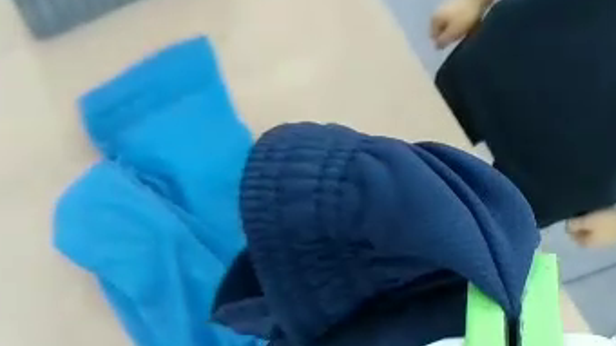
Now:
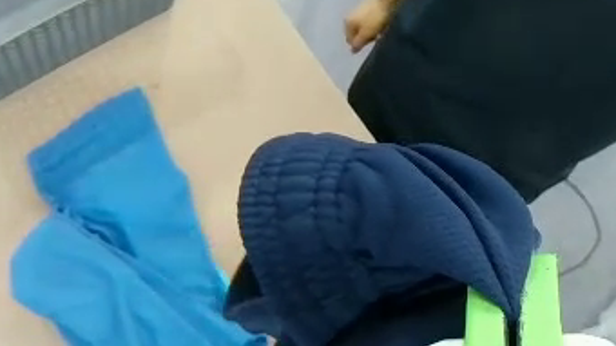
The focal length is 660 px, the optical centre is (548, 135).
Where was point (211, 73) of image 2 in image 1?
[284, 27]
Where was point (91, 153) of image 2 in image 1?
[150, 99]
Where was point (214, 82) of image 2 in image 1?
[287, 37]
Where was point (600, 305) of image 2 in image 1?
out of view
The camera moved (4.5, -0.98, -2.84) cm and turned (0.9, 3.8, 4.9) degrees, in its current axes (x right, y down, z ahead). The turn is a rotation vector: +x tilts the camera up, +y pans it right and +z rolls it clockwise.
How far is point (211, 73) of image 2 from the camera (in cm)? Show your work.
In image 1: (284, 27)
Lens distortion: too large to triangulate
Estimated depth: about 70.6 cm
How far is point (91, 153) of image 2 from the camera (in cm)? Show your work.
In image 1: (150, 99)
Lens distortion: too large to triangulate
Estimated depth: about 59.7 cm
